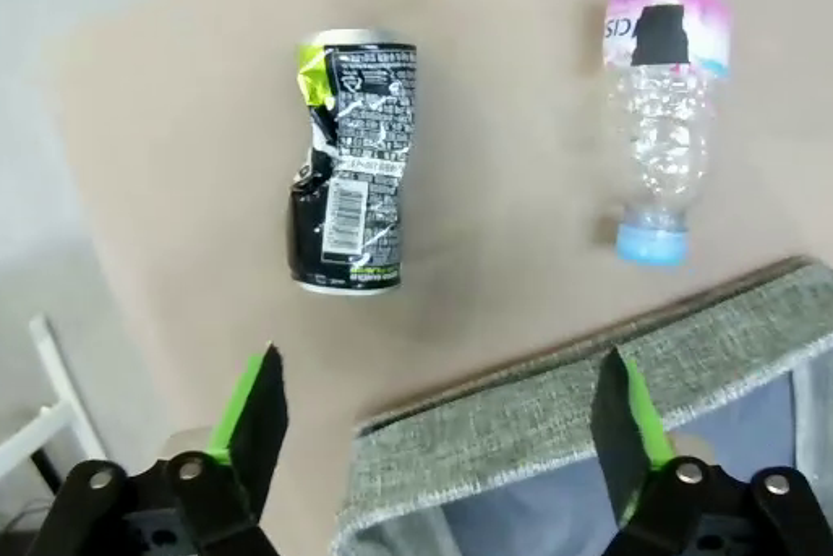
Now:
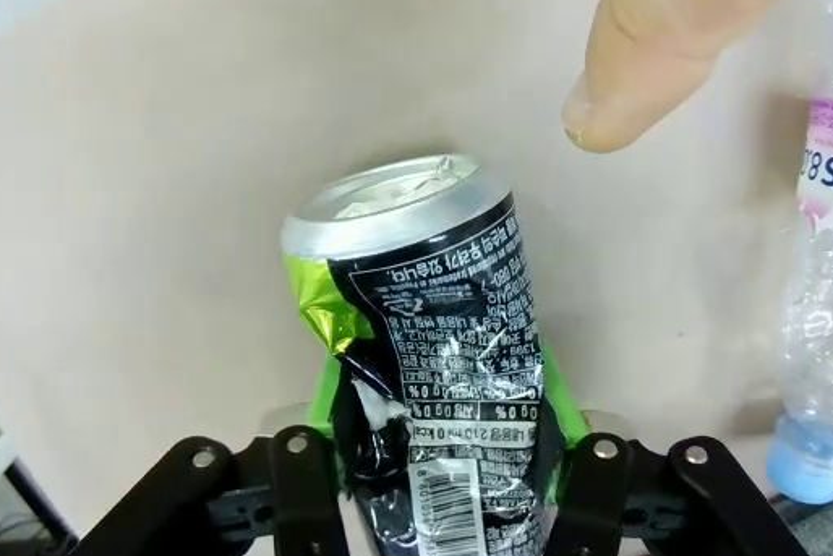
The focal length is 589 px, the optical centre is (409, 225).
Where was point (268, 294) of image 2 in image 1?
[292, 121]
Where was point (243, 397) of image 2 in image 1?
[270, 192]
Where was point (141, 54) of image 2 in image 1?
out of view
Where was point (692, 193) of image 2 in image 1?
[539, 61]
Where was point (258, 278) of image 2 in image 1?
[287, 111]
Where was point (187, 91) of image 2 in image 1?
[256, 8]
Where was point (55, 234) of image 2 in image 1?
[167, 92]
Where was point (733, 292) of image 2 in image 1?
[577, 126]
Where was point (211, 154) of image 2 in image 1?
[267, 41]
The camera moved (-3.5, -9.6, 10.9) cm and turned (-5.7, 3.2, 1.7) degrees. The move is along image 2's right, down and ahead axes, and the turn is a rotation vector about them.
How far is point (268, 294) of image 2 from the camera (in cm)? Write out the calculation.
Same point in image 1: (292, 121)
Lens distortion: small
Without the rotation = (292, 121) rotated by (5.7, -3.2, -1.7) degrees = (250, 62)
Shift in y = 62 - 294 = -232 px
Pixels from centre = 62 - 225 = -163 px
Depth = (focal length * move down - pixels from centre * move ahead) / shift = (589 * (-9.6) - (-163) * 10.9) / (-232) = (-5654.4 - (-1776.7)) / (-232) = -3877.7 / (-232) = 16.7 cm
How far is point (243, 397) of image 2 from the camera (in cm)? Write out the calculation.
Same point in image 1: (270, 192)
Lens distortion: too large to triangulate
Depth ≈ 17.3 cm
